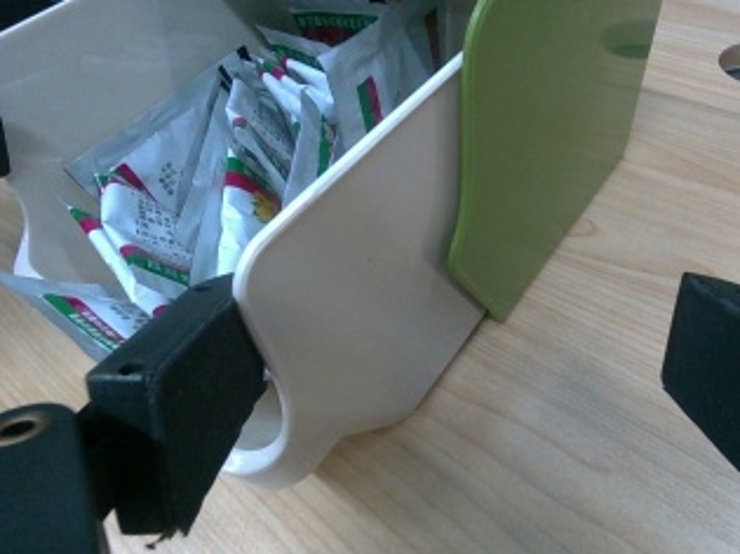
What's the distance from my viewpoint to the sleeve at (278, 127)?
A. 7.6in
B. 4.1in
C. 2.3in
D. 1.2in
A
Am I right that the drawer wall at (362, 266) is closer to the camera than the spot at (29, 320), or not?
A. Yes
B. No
A
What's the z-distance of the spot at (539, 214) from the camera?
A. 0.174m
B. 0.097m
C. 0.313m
A
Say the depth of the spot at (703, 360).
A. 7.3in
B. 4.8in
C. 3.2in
C
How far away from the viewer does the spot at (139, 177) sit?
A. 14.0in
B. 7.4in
B
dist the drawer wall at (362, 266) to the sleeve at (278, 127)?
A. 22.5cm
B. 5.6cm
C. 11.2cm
C
